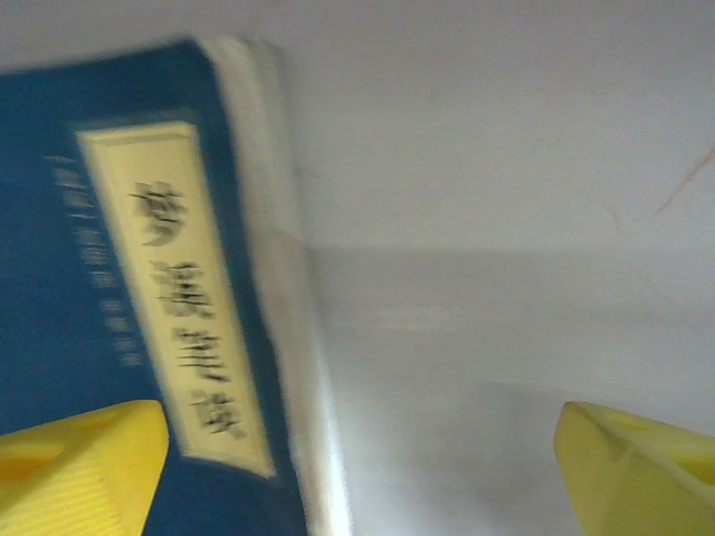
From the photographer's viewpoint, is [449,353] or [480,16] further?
[449,353]

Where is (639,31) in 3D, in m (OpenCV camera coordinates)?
(0.059, -0.049, 0.090)

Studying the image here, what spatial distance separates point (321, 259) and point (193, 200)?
0.035 metres

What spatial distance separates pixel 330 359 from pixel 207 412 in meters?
0.043

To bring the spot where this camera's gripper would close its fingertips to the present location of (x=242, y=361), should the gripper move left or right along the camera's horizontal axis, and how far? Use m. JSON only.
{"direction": "left", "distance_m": 0.034}

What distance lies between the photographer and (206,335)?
124 millimetres

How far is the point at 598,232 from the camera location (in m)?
0.106

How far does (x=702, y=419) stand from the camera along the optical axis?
122 millimetres

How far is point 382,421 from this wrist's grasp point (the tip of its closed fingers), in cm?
4.3

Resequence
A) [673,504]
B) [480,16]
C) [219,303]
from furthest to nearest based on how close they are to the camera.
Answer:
[219,303] → [480,16] → [673,504]

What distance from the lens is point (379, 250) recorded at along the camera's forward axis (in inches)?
4.48

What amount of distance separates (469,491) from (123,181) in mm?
137

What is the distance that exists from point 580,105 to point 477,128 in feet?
0.074

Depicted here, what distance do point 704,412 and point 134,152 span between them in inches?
6.57

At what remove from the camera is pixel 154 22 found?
10.0cm

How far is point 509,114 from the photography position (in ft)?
0.324

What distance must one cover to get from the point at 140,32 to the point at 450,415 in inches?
5.10

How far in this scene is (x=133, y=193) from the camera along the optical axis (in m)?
0.111

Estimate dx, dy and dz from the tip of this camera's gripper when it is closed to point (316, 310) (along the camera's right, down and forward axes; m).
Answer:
(-0.012, -0.022, 0.029)

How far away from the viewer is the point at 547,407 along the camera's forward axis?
0.413 ft

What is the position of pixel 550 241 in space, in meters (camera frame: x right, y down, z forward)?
(0.048, -0.007, 0.108)

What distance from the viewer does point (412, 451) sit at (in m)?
0.137

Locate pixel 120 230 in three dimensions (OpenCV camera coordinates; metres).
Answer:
(-0.062, -0.010, 0.115)

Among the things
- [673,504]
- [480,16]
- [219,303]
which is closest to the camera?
[673,504]

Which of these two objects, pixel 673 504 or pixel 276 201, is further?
pixel 276 201

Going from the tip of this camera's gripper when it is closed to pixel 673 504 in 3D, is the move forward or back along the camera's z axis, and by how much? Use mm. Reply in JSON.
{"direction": "back", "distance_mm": 33}

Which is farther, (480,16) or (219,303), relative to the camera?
(219,303)
